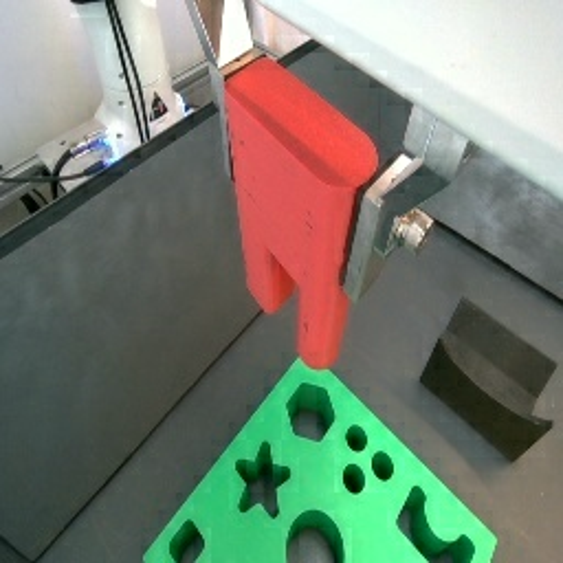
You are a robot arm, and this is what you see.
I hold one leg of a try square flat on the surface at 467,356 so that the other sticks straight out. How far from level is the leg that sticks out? ~89 deg
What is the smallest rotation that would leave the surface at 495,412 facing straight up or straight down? ~89 deg
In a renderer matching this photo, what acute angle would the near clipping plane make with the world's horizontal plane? ~42 deg
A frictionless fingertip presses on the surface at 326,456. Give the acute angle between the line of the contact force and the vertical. ~1 deg
